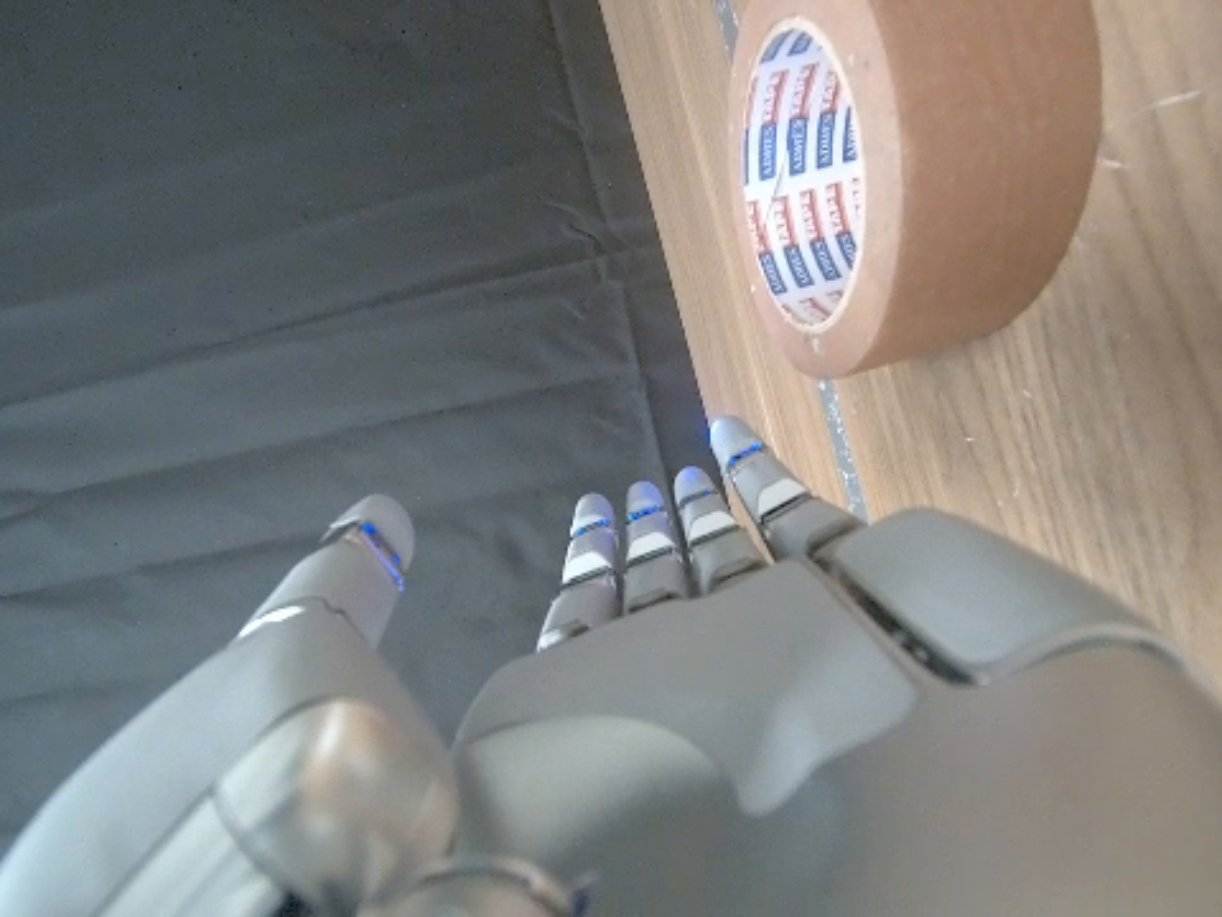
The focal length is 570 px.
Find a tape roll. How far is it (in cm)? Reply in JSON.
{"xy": [912, 103], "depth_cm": 12.0}
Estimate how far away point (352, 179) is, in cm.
56.1
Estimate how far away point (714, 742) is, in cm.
6.0
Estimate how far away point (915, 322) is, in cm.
14.8
